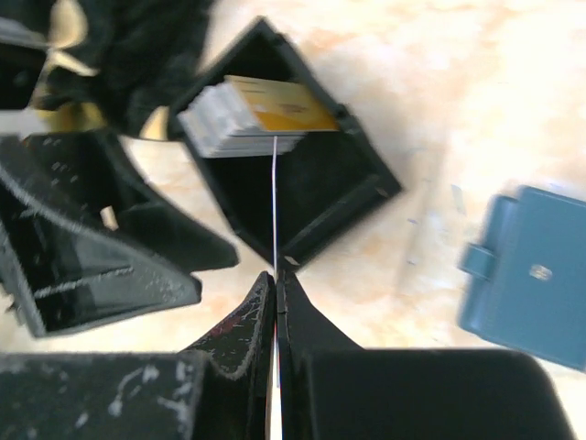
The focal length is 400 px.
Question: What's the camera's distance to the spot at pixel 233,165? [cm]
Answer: Somewhere near 36.6 cm.

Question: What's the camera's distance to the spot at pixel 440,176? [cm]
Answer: Somewhere near 32.1 cm.

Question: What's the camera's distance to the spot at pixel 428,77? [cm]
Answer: Somewhere near 34.0 cm.

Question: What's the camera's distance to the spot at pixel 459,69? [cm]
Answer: Somewhere near 33.1 cm.

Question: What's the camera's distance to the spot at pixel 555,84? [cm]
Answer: Somewhere near 29.9 cm.

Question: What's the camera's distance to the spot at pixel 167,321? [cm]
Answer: Somewhere near 40.7 cm.

